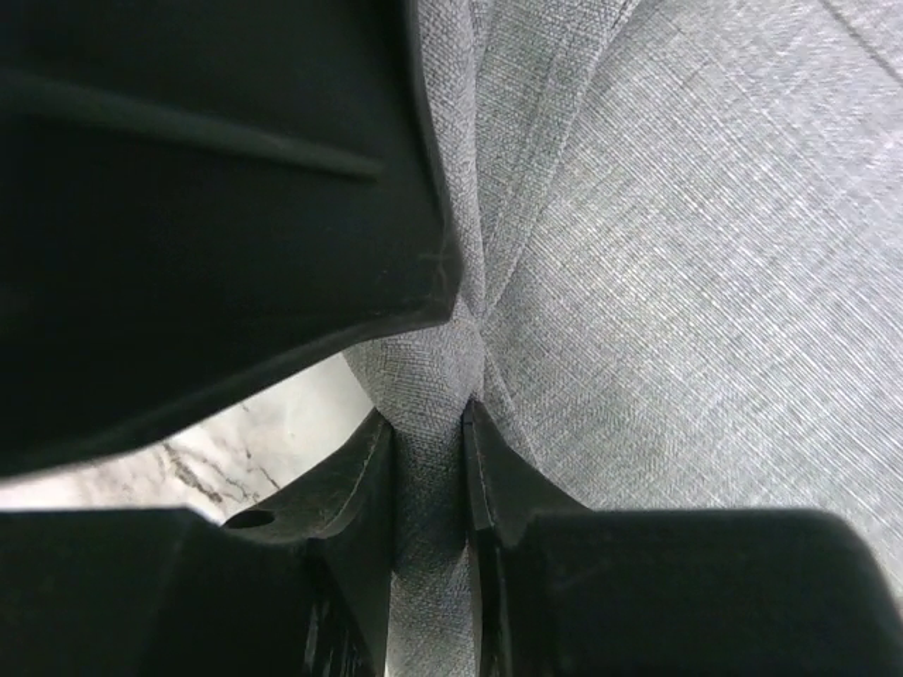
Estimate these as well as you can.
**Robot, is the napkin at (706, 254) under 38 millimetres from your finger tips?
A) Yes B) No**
B)

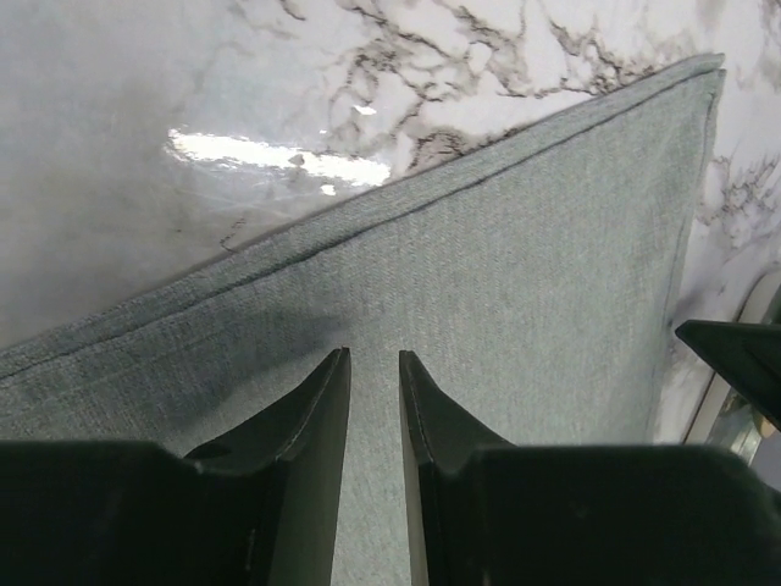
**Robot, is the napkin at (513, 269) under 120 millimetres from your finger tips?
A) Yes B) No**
A)

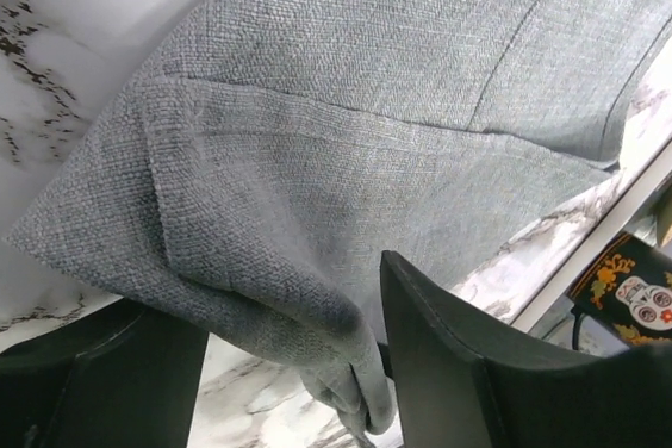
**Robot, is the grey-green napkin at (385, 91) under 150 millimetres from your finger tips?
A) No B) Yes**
B)

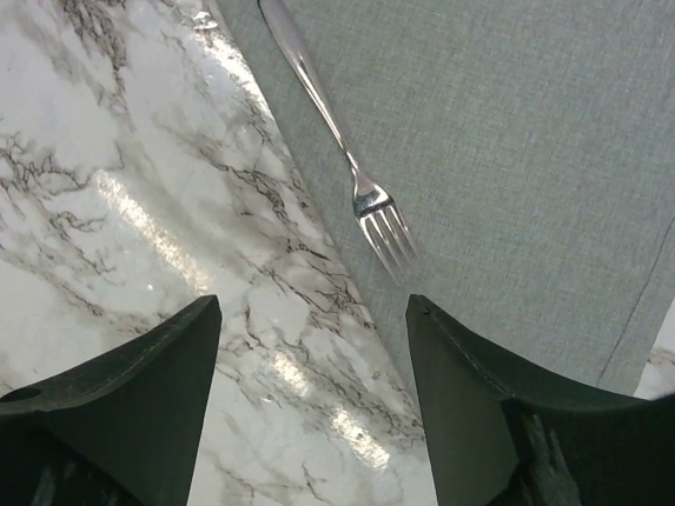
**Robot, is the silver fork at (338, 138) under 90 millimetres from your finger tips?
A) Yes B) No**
B)

